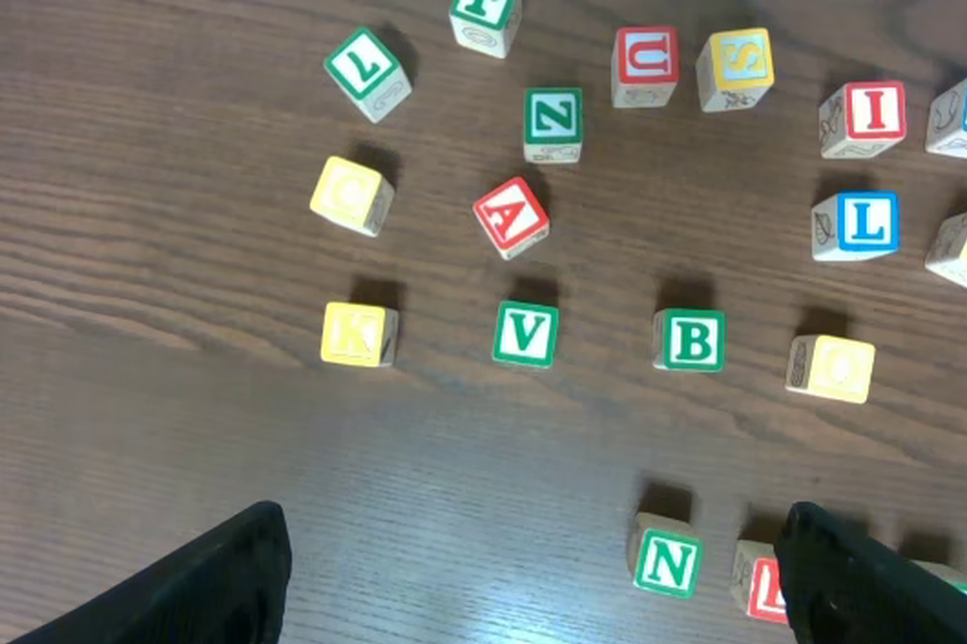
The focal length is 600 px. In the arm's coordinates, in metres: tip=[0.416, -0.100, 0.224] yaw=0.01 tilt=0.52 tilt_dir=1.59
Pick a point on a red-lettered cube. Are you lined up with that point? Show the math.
Red-lettered cube: pixel (509, 212)
Where the gripper would land: (525, 419)
Offset right in the picture ≈ -0.010 m
Offset up in the picture ≈ 0.105 m
Picture right, in the arm's axes = (cos(yaw), sin(yaw)) = (cos(0.01), sin(0.01)) = (1.000, 0.010)
Picture up, in the arm's axes = (-sin(yaw), cos(yaw)) = (-0.010, 1.000)
Move = offset right × picture right + offset up × picture up = -0.010 × (1.000, 0.010) + 0.105 × (-0.010, 1.000) = (-0.011, 0.105) m
New position = tip + move = (0.416, -0.100) + (-0.011, 0.105) = (0.405, 0.005) m
Length of the move = √((-0.011)² + 0.105²) = 0.106 m
Lined up (within 0.02 m)? 0.106 ≥ 0.02, so no
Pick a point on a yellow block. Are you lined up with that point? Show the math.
Yellow block: pixel (351, 338)
Where the gripper would land: (525, 419)
Offset right in the picture ≈ -0.089 m
Offset up in the picture ≈ 0.041 m
Picture right, in the arm's axes = (cos(yaw), sin(yaw)) = (cos(0.01), sin(0.01)) = (1.000, 0.010)
Picture up, in the arm's axes = (-sin(yaw), cos(yaw)) = (-0.010, 1.000)
Move = offset right × picture right + offset up × picture up = -0.089 × (1.000, 0.010) + 0.041 × (-0.010, 1.000) = (-0.089, 0.040) m
New position = tip + move = (0.416, -0.100) + (-0.089, 0.040) = (0.327, -0.060) m
Length of the move = √((-0.089)² + 0.040²) = 0.098 m
Lined up (within 0.02 m)? 0.098 ≥ 0.02, so no
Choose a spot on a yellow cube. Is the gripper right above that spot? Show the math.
Yellow cube: pixel (829, 365)
Where the gripper would land: (525, 419)
Offset right in the picture ≈ 0.149 m
Offset up in the picture ≈ 0.031 m
Picture right, in the arm's axes = (cos(yaw), sin(yaw)) = (cos(0.01), sin(0.01)) = (1.000, 0.010)
Picture up, in the arm's axes = (-sin(yaw), cos(yaw)) = (-0.010, 1.000)
Move = offset right × picture right + offset up × picture up = 0.149 × (1.000, 0.010) + 0.031 × (-0.010, 1.000) = (0.149, 0.032) m
New position = tip + move = (0.416, -0.100) + (0.149, 0.032) = (0.565, -0.068) m
Length of the move = √(0.149² + 0.032²) = 0.152 m
Lined up (within 0.02 m)? 0.152 ≥ 0.02, so no
